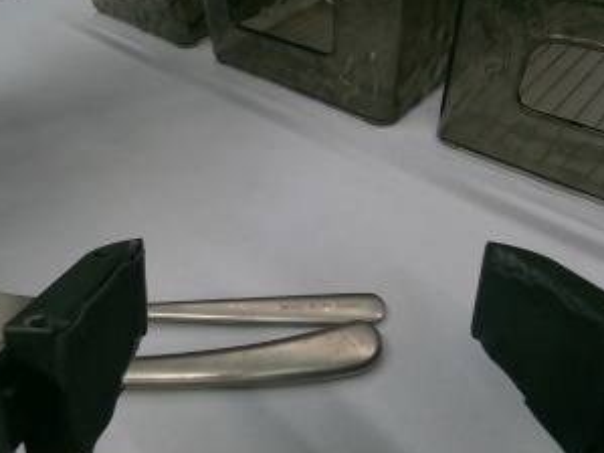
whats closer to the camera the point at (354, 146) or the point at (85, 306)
the point at (85, 306)
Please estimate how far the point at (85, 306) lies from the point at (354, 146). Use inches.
7.3 inches
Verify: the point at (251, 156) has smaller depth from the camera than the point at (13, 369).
no
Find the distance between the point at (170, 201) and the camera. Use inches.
8.4 inches
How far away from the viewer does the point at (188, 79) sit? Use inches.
11.7 inches
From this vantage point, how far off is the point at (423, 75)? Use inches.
9.6 inches
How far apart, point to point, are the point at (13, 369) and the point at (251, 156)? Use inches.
7.2 inches
